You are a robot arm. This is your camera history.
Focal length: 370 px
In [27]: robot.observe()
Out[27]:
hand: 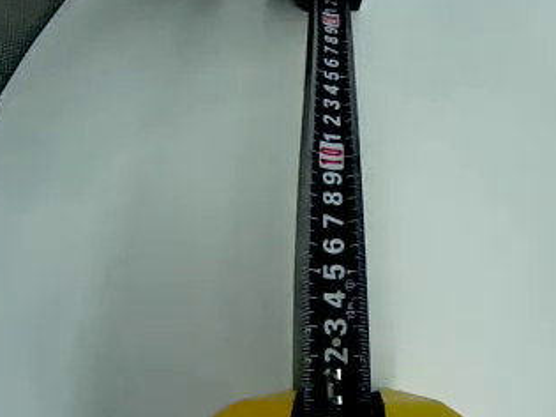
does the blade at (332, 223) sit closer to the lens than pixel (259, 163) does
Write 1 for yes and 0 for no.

1

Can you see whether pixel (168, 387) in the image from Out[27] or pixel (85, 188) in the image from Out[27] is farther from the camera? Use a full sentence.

Between pixel (168, 387) in the image from Out[27] and pixel (85, 188) in the image from Out[27], the object deeper in the scene is pixel (85, 188) in the image from Out[27].

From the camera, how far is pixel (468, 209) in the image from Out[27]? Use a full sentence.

Measured from the camera, pixel (468, 209) in the image from Out[27] is 152 millimeters away.

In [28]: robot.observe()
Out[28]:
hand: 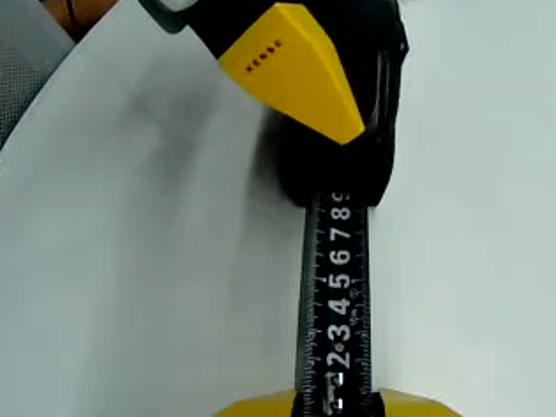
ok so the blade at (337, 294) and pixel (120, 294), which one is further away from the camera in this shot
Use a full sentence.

Of the pair the blade at (337, 294) and pixel (120, 294), the one farther out is pixel (120, 294).

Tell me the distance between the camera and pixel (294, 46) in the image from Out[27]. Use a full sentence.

The depth of pixel (294, 46) in the image from Out[27] is 209 millimeters.

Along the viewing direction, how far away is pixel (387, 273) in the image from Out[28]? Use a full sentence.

Along the camera's viewing axis, pixel (387, 273) in the image from Out[28] is 151 millimeters out.

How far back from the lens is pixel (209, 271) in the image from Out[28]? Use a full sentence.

The z-distance from the camera to pixel (209, 271) in the image from Out[28] is 162 millimeters.

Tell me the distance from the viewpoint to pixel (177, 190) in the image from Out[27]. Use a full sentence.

From where the picture was taken, pixel (177, 190) in the image from Out[27] is about 175 millimeters away.

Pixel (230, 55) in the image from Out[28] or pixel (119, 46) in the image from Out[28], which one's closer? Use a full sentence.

Measured from the camera, the closer of pixel (119, 46) in the image from Out[28] and pixel (230, 55) in the image from Out[28] is pixel (230, 55) in the image from Out[28].

